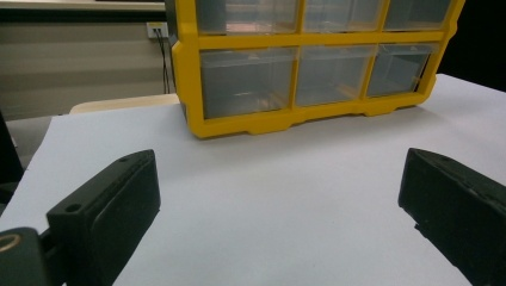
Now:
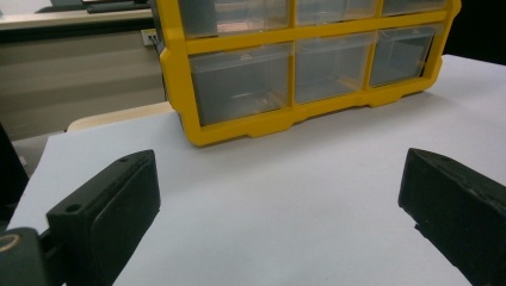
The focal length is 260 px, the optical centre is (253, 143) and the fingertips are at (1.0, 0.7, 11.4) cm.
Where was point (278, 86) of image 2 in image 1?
[280, 88]
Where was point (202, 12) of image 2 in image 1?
[216, 11]
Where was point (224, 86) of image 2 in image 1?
[229, 83]
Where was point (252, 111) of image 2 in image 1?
[253, 109]
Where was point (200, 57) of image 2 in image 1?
[210, 52]
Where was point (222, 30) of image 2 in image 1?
[231, 29]
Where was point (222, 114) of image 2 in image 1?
[225, 110]
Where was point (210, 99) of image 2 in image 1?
[215, 94]
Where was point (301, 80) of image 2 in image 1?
[302, 84]
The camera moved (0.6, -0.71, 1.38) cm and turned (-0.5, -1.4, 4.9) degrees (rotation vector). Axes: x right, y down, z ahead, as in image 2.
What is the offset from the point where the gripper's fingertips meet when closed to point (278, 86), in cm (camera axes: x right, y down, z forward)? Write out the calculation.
Match in image 1: (280, 88)
Lens distortion: small
Corrected for the turn = (280, 88) rotated by (0.5, 1.4, -4.9) degrees = (282, 83)
Disparity in x = 282 − 278 = 4 px, too small to triangulate
Estimated depth ≈ 31.4 cm
Right of the camera = (x − centre x) × depth ÷ focal length = (278 − 253) × 31.4 ÷ 260 = 3.0 cm
Down from the camera = (y − centre y) × depth ÷ focal length = (86 − 143) × 31.4 ÷ 260 = -6.9 cm
From the fingertips = (right, down, depth) − fingertips = (3.0, -6.9, 31.4) − (1.0, 0.7, 11.4) = (2.0, -7.6, 20.0) cm
Between the fingers? no
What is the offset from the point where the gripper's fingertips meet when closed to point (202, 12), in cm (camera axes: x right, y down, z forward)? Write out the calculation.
Match in image 1: (216, 11)
Lens distortion: small
Corrected for the turn = (216, 11) rotated by (0.5, 1.4, -4.9) degrees = (211, 12)
Disparity in x = 211 − 202 = 9 px, too small to triangulate
Estimated depth ≈ 24.3 cm
Right of the camera = (x − centre x) × depth ÷ focal length = (202 − 253) × 24.3 ÷ 260 = -4.8 cm
Down from the camera = (y − centre y) × depth ÷ focal length = (12 − 143) × 24.3 ÷ 260 = -12.2 cm
From the fingertips = (right, down, depth) − fingertips = (-4.8, -12.2, 24.3) − (1.0, 0.7, 11.4) = (-5.8, -12.9, 12.9) cm
Between the fingers? no
